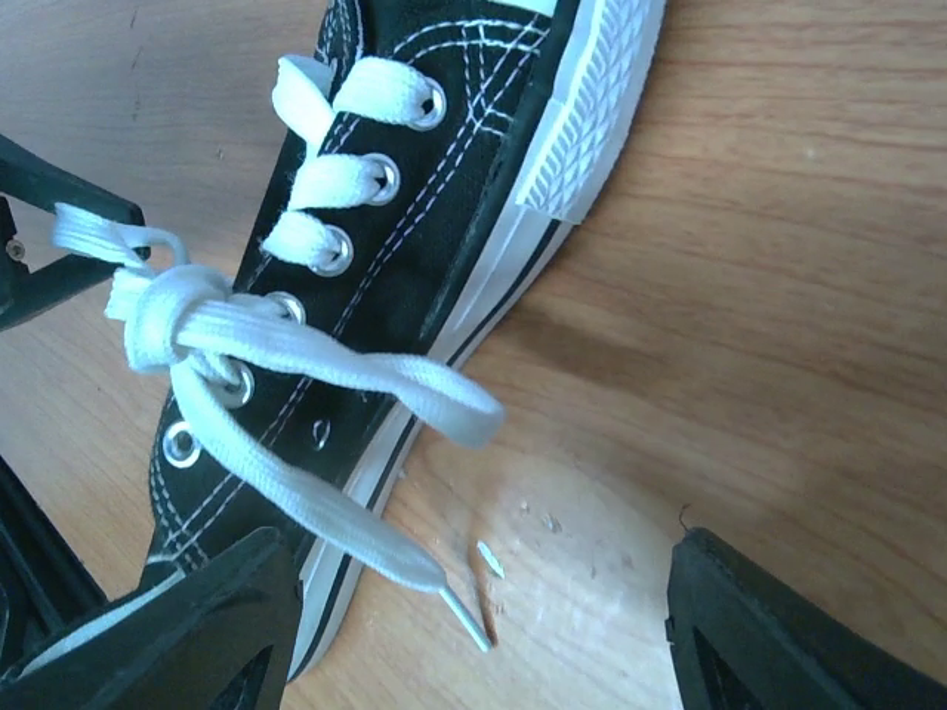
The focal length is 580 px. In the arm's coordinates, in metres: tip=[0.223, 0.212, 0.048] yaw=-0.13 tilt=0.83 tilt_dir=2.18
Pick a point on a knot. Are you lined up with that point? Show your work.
Knot: pixel (153, 306)
Where the gripper would land if lowered straight down: (590, 528)
Offset right in the image: about -0.044 m
Offset up in the image: about 0.042 m
Image right, in the arm's axes = (cos(yaw), sin(yaw)) = (cos(-0.13), sin(-0.13)) = (0.992, -0.130)
Image up, in the arm's axes = (-sin(yaw), cos(yaw)) = (0.130, 0.992)
Move = offset right * image right + offset up * image up = -0.044 * (0.992, -0.130) + 0.042 * (0.130, 0.992) = (-0.038, 0.047) m
Goal = tip + move = (0.223, 0.212) + (-0.038, 0.047) = (0.185, 0.259) m
Distance to move = sqrt((-0.038)^2 + 0.047^2) = 0.060 m
Lined up (within 0.02 m)? 0.060 >= 0.02, so no
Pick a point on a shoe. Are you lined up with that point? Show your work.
Shoe: pixel (459, 129)
Where the gripper would land if lowered straight down: (590, 528)
Offset right in the image: about -0.007 m
Offset up in the image: about 0.080 m
Image right, in the arm's axes = (cos(yaw), sin(yaw)) = (cos(-0.13), sin(-0.13)) = (0.992, -0.130)
Image up, in the arm's axes = (-sin(yaw), cos(yaw)) = (0.130, 0.992)
Move = offset right * image right + offset up * image up = -0.007 * (0.992, -0.130) + 0.080 * (0.130, 0.992) = (0.003, 0.080) m
Goal = tip + move = (0.223, 0.212) + (0.003, 0.080) = (0.226, 0.292) m
Distance to move = sqrt(0.003^2 + 0.080^2) = 0.080 m
Lined up (within 0.02 m)? 0.080 >= 0.02, so no
